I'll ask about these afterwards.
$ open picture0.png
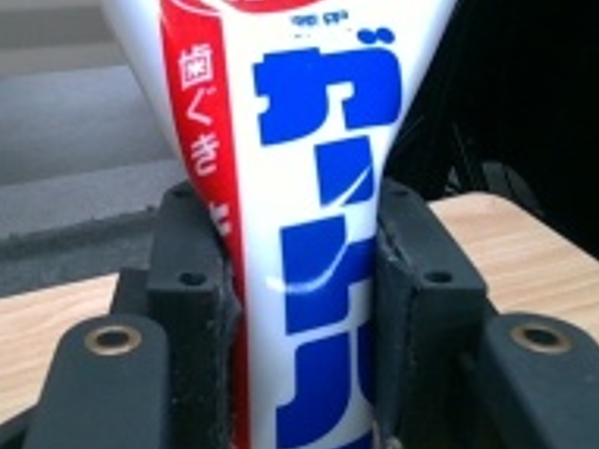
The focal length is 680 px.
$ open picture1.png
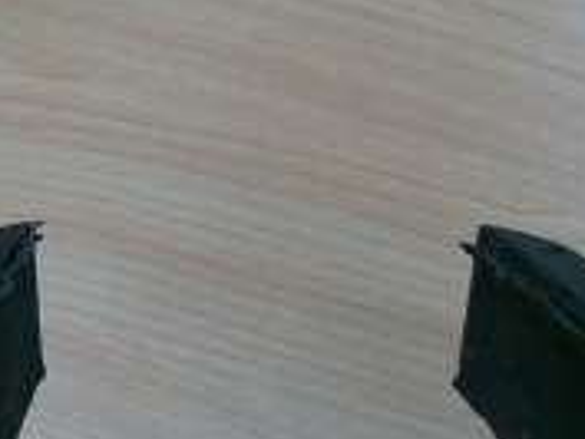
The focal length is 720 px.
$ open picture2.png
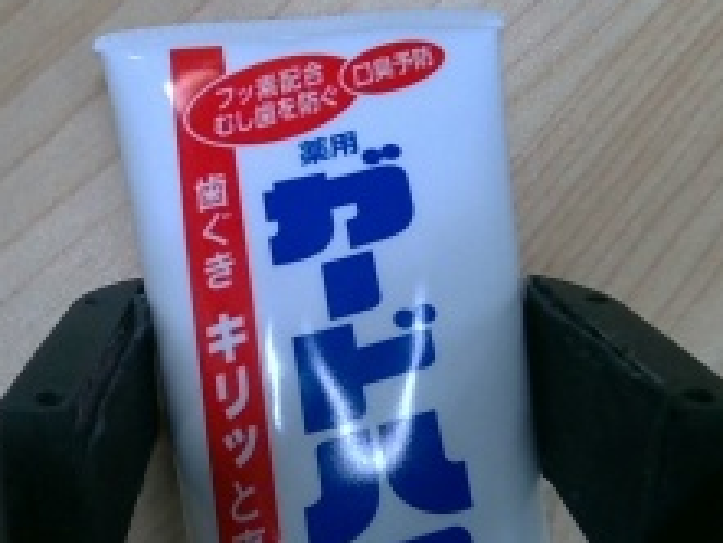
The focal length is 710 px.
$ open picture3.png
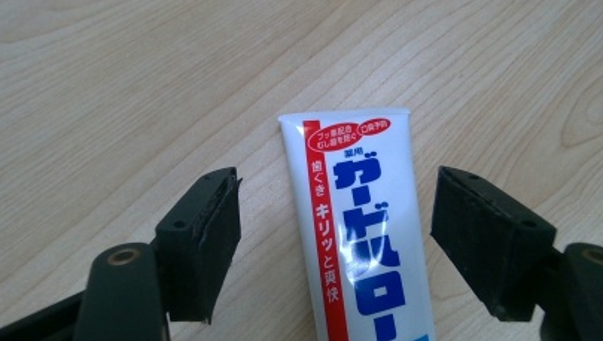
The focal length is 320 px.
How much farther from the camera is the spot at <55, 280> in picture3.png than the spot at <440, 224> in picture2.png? 4.7 centimeters
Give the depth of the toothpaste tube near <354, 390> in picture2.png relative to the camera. about 7.7 centimeters
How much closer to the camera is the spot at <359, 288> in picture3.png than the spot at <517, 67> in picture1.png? 14.1 centimeters
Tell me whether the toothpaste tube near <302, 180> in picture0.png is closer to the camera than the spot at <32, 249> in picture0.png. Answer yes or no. yes
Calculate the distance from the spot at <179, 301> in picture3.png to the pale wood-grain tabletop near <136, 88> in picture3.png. about 12.5 centimeters
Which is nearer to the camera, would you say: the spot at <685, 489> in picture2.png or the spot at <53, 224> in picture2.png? the spot at <685, 489> in picture2.png
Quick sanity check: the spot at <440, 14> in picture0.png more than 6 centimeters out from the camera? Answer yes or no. yes
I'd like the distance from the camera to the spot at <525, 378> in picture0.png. about 6.8 centimeters
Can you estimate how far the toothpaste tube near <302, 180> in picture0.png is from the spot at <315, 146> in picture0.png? about 0.5 centimeters
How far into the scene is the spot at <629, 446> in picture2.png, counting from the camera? about 7.5 centimeters
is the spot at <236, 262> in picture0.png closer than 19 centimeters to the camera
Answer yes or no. yes
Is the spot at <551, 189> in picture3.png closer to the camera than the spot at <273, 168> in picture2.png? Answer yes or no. no
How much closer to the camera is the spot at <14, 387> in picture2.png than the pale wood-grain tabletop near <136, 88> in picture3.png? 9.6 centimeters
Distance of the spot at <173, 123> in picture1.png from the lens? about 22.9 centimeters
